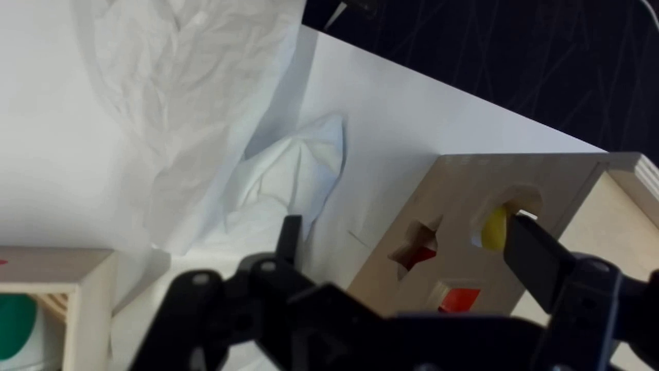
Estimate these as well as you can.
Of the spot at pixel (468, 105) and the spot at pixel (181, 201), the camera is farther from the spot at pixel (468, 105).
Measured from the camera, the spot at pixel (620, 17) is 1318mm away.
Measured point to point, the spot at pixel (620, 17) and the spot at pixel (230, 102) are 1640mm apart.
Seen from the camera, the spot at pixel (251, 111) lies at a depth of 189mm.
